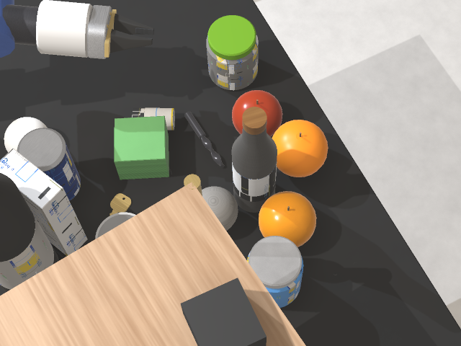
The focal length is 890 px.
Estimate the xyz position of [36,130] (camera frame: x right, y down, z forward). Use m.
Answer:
(-0.263, -0.057, 1.206)

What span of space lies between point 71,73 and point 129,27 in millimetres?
185

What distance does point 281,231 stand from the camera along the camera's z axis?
3.935 feet

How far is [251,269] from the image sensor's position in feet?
3.018

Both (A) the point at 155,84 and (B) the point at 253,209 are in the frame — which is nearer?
(B) the point at 253,209

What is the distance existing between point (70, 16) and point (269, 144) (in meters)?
0.321

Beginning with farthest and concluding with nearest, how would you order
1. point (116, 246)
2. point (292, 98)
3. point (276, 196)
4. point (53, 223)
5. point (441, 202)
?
1. point (441, 202)
2. point (292, 98)
3. point (276, 196)
4. point (53, 223)
5. point (116, 246)

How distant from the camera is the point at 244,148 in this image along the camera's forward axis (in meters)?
1.132

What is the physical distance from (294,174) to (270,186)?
60 millimetres

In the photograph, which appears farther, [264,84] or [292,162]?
[264,84]

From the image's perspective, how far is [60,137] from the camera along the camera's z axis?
1.202 metres

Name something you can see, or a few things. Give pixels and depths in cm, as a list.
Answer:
- bottle (253, 162): 114.3 cm
- box (45, 202): 109.5 cm

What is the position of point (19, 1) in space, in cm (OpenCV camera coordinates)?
(-34.3, -27.9, 144.5)

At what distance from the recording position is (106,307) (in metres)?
0.907

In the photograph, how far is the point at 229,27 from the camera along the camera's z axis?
129.5 centimetres

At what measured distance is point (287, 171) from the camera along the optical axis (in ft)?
4.140

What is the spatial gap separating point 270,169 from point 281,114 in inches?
6.03

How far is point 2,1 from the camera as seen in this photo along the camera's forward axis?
3.969 feet
